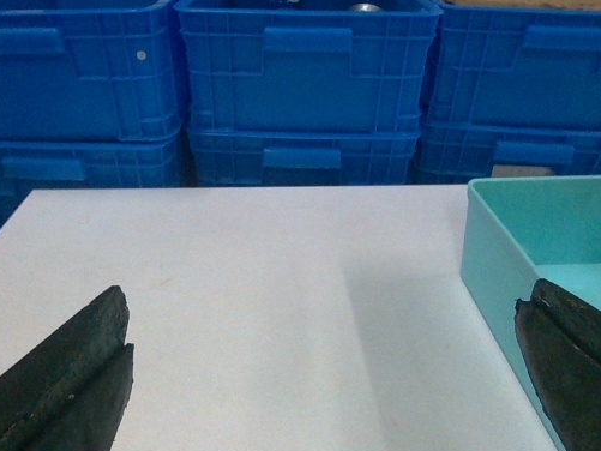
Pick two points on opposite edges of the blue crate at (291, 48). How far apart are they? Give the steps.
Physical span ≈ 28.4 cm
Edge pixels: (187, 48), (427, 48)
Span in the image = 427 - 187 = 240 px
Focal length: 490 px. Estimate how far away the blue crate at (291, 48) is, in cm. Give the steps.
Depth = focal length × physical span / span in the image = 490 × 28.4 / 240 = 58.0 cm
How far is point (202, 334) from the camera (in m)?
0.405
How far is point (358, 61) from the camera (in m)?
0.578
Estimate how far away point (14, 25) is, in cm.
52.1
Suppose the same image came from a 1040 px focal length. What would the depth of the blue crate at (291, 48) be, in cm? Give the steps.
Depth = focal length × physical span / span in the image = 1040 × 28.4 / 240 = 123.1 cm
